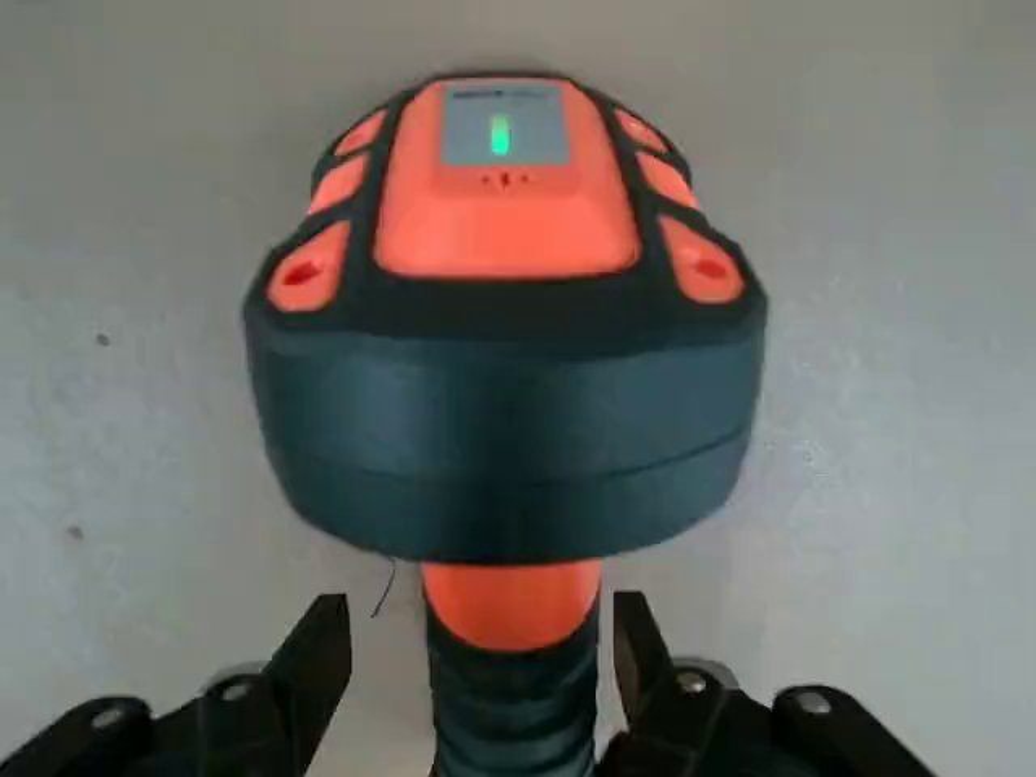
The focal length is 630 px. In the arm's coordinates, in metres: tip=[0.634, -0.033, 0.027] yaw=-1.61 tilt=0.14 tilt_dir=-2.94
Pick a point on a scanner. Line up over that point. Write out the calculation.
Scanner: pixel (504, 309)
Going straight down, the gripper lands at: (485, 610)
Gap right in the picture: about 0.006 m
Gap up in the picture: about 0.084 m
Picture right, in the arm's axes = (cos(yaw), sin(yaw)) = (cos(-1.61), sin(-1.61)) = (-0.039, -0.999)
Picture up, in the arm's axes = (-sin(yaw), cos(yaw)) = (0.999, -0.039)
Move = gap right * picture right + gap up * picture up = 0.006 * (-0.039, -0.999) + 0.084 * (0.999, -0.039) = (0.084, -0.009) m
Goal = tip + move = (0.634, -0.033) + (0.084, -0.009) = (0.718, -0.042) m
Length of the move = sqrt(0.084^2 + (-0.009)^2) = 0.084 m
Lined up before the move (within 0.02 m)? 0.084 >= 0.02, so no
